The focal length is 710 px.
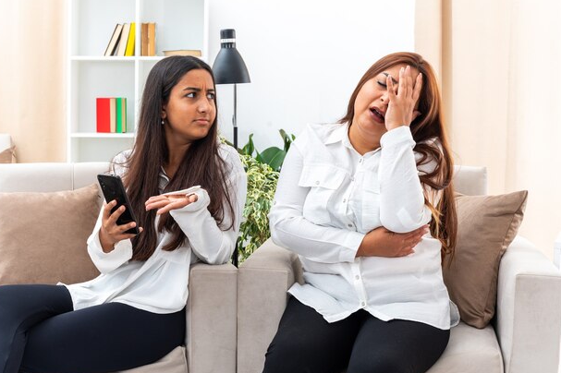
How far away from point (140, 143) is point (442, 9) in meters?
2.34

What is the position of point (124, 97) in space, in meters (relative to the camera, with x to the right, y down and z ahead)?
(-0.90, -0.51, 4.10)

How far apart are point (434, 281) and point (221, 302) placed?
1.90ft

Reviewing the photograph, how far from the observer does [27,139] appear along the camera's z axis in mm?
4119

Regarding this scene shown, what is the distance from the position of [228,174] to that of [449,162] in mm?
634

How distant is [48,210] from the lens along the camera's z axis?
231 centimetres

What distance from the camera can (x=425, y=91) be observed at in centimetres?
200

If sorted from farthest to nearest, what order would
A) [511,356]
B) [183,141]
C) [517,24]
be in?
1. [517,24]
2. [183,141]
3. [511,356]

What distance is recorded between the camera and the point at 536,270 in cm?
181

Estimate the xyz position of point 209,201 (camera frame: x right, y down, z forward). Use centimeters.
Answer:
(-19, 4, 194)

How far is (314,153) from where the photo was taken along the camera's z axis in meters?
2.02

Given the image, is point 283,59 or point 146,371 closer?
point 146,371

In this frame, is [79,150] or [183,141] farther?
[79,150]

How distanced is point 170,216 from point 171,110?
0.31 meters

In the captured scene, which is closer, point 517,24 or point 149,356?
point 149,356

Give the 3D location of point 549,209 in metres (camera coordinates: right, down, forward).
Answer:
(1.45, 0.12, 3.85)

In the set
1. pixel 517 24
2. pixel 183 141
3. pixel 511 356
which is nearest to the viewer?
pixel 511 356

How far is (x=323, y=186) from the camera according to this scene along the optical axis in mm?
1962

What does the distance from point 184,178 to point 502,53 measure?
7.79 ft

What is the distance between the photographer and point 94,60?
13.2 ft

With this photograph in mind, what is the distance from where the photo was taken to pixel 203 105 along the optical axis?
205 cm

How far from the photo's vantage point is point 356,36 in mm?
3955

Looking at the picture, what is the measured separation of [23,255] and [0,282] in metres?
0.11
